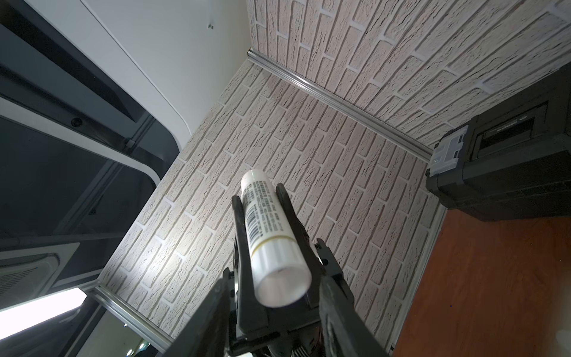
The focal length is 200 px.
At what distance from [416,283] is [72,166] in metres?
2.773

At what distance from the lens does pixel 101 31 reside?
0.946 meters

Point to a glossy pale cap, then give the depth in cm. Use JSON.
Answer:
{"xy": [282, 278], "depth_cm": 8.6}

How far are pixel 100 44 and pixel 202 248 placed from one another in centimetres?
110.8

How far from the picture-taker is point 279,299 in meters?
0.090

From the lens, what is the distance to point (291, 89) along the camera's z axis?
0.884 metres

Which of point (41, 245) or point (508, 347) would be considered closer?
point (508, 347)

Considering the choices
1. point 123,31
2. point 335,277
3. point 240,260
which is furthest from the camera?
point 123,31

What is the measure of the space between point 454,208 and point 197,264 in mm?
826

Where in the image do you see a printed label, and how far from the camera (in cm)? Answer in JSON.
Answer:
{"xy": [262, 213], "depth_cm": 11.3}

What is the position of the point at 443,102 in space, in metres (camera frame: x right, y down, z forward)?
(0.526, -0.210, 0.624)

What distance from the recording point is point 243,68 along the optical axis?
89.9 centimetres

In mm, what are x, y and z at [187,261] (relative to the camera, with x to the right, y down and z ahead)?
(-319, 292, 729)

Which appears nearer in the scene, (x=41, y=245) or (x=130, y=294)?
(x=130, y=294)

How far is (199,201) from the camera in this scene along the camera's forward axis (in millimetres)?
773

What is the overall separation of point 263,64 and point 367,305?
986 mm

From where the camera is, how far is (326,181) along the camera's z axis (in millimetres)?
804

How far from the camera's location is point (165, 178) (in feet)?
2.578

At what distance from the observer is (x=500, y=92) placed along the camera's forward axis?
51.7 cm
